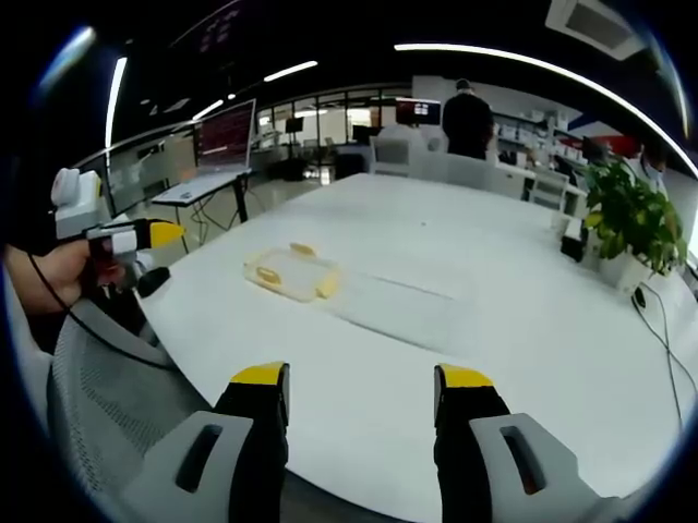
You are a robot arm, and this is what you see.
Looking at this photo, what's the depth of the point at (x=290, y=209)?
The depth is 72.8 centimeters.

Which has the larger distance to the camera, the point at (x=262, y=332) or the point at (x=449, y=211)?
the point at (x=449, y=211)

What is the distance between the camera and the point at (x=242, y=271)?
I'd say 42.2 centimeters.

Is the point at (x=460, y=199) at less than 100 centimeters from the camera?
yes

For this image, determine the depth of the point at (x=305, y=392).
Estimated at 22.1 centimeters.

Estimate the distance from the camera to the point at (x=233, y=371).
The camera is 23.7 centimeters from the point at (x=233, y=371).

